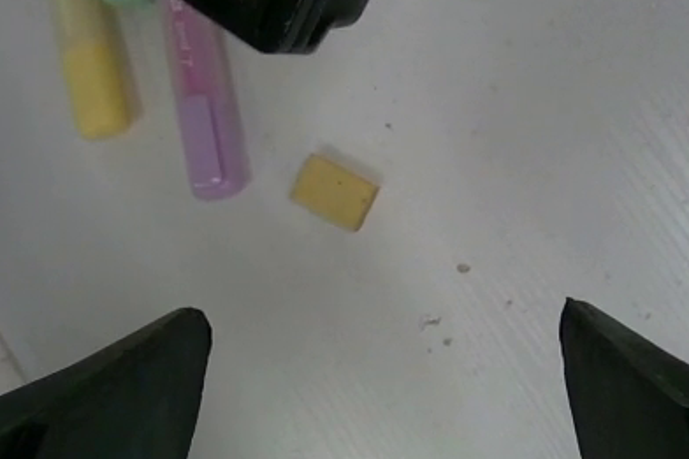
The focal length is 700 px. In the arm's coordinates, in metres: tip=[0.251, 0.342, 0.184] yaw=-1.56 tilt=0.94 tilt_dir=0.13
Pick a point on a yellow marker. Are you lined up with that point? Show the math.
Yellow marker: pixel (85, 34)
Going straight down, the gripper lands at: (454, 295)
Offset right in the picture ≈ -0.165 m
Offset up in the picture ≈ 0.120 m
Picture right, in the arm's axes = (cos(yaw), sin(yaw)) = (cos(-1.56), sin(-1.56)) = (0.011, -1.000)
Picture up, in the arm's axes = (-sin(yaw), cos(yaw)) = (1.000, 0.011)
Move = offset right × picture right + offset up × picture up = -0.165 × (0.011, -1.000) + 0.120 × (1.000, 0.011) = (0.118, 0.166) m
Target = tip + move = (0.251, 0.342) + (0.118, 0.166) = (0.369, 0.508) m
Length of the move = √(0.118² + 0.166²) = 0.204 m
Lined up (within 0.02 m)? 0.204 ≥ 0.02, so no
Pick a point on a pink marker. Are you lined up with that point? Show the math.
Pink marker: pixel (211, 129)
Going straight down, the gripper lands at: (454, 295)
Offset right in the picture ≈ -0.102 m
Offset up in the picture ≈ 0.073 m
Picture right, in the arm's axes = (cos(yaw), sin(yaw)) = (cos(-1.56), sin(-1.56)) = (0.011, -1.000)
Picture up, in the arm's axes = (-sin(yaw), cos(yaw)) = (1.000, 0.011)
Move = offset right × picture right + offset up × picture up = -0.102 × (0.011, -1.000) + 0.073 × (1.000, 0.011) = (0.072, 0.103) m
Target = tip + move = (0.251, 0.342) + (0.072, 0.103) = (0.323, 0.445) m
Length of the move = √(0.072² + 0.103²) = 0.126 m
Lined up (within 0.02 m)? 0.126 ≥ 0.02, so no
